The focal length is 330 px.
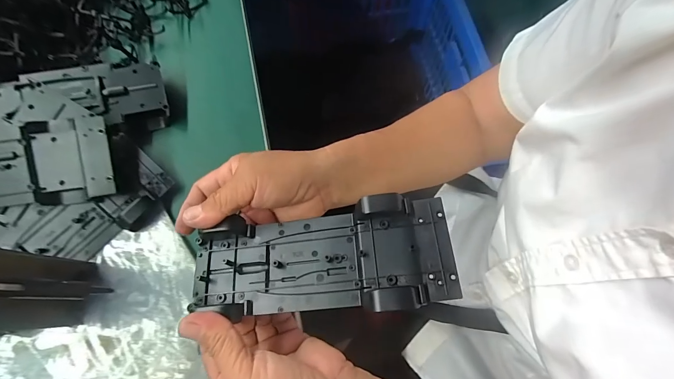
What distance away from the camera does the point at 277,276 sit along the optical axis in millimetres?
247

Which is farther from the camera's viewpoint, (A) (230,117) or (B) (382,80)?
(B) (382,80)

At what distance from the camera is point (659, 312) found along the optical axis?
175mm

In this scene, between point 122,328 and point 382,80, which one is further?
point 382,80

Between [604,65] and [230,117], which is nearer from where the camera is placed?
[604,65]

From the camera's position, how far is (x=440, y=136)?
0.309m

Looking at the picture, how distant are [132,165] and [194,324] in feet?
0.636

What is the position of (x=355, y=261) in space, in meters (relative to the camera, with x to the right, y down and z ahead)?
(0.013, 0.053, 0.239)

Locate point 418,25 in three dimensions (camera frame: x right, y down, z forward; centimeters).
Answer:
(26.0, -52.3, 104.8)

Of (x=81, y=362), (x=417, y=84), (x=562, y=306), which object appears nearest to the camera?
(x=562, y=306)

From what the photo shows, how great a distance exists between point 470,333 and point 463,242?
109 millimetres

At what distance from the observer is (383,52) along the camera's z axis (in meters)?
1.172

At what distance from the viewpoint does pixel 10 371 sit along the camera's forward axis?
287 millimetres

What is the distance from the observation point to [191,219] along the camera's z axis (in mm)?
245

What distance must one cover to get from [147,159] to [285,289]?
0.676 feet

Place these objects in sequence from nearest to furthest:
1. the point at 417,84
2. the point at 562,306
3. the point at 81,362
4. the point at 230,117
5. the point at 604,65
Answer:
the point at 604,65
the point at 562,306
the point at 81,362
the point at 230,117
the point at 417,84

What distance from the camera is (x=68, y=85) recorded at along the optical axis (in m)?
0.340

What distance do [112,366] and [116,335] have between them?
25 millimetres

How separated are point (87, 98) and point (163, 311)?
231 mm

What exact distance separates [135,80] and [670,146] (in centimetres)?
43.8

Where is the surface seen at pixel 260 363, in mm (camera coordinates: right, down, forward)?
(-48, 108, 203)

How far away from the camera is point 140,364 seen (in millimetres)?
284

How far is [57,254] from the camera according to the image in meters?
0.308
